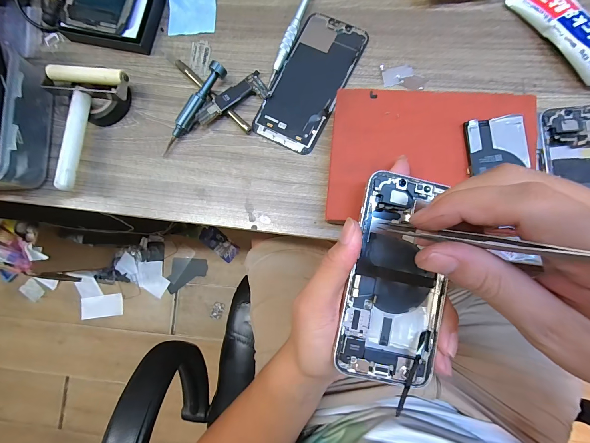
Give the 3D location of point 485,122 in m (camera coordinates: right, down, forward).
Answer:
(0.152, -0.079, 0.222)

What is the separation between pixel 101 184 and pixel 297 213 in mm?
214

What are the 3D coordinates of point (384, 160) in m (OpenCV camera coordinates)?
(0.074, -0.051, 0.231)

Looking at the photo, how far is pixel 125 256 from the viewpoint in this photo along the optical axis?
40.86 inches

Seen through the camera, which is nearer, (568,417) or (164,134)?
(164,134)

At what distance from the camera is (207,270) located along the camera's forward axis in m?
1.029

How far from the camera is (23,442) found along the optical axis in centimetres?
106.7

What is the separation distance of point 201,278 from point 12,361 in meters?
0.772

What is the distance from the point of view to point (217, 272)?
40.56 inches

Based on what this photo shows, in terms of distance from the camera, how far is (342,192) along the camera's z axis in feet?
0.774

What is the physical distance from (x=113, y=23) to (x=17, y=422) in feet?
4.833

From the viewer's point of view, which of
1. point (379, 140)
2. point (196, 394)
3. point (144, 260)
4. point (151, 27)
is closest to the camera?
point (379, 140)

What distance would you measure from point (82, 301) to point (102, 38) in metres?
1.066

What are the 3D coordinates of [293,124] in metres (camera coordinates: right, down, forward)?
(-0.001, -0.098, 0.282)

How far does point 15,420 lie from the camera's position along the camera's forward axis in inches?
40.88

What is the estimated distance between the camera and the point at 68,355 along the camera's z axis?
3.362 ft

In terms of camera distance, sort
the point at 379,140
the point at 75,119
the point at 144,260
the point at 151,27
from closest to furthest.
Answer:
the point at 379,140 → the point at 75,119 → the point at 151,27 → the point at 144,260

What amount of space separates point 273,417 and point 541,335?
0.215m

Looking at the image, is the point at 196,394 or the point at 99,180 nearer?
the point at 99,180

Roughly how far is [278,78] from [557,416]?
53.3 centimetres

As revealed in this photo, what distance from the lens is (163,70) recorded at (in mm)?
303

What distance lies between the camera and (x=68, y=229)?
825 millimetres

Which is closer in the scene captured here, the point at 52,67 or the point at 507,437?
the point at 52,67
